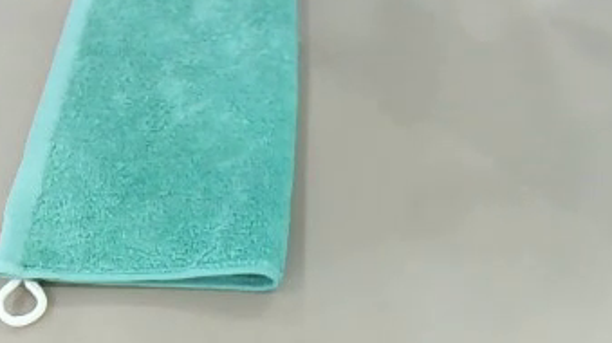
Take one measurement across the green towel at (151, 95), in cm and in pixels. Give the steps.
Real size ≈ 17.7 cm
Opposite edges: (44, 90), (297, 102)
Size in pixels = √((297 - 44)² + (102 - 90)²) = 253 px
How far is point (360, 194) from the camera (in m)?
0.394
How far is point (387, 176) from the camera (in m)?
0.399
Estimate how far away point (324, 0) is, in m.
0.477
